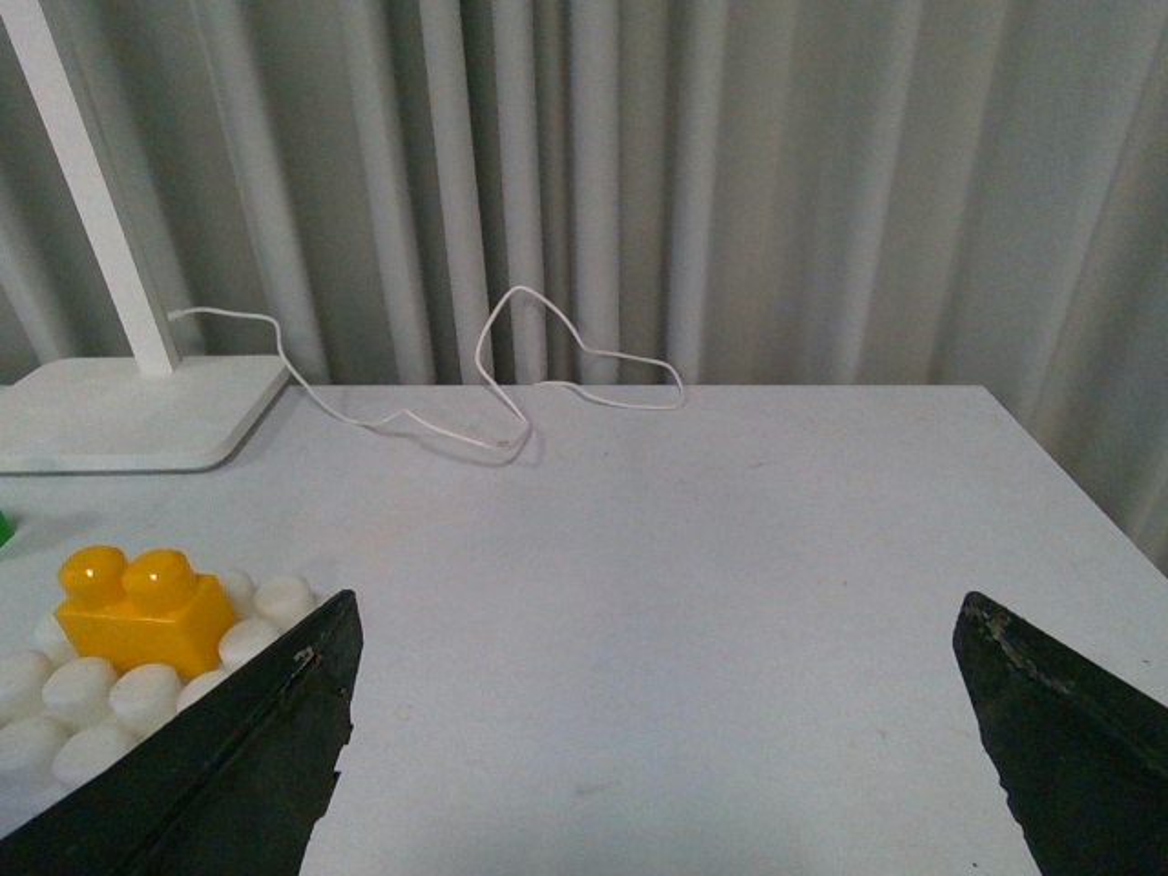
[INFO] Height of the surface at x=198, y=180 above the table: 15 centimeters
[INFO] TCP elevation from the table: 20 centimeters
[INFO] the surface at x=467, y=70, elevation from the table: 23 centimeters
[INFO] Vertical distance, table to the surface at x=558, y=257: 9 centimeters
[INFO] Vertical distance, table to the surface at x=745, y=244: 10 centimeters
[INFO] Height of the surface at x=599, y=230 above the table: 12 centimeters
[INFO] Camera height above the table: 27 centimeters
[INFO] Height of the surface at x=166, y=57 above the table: 24 centimeters
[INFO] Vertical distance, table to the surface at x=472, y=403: 0 centimeters
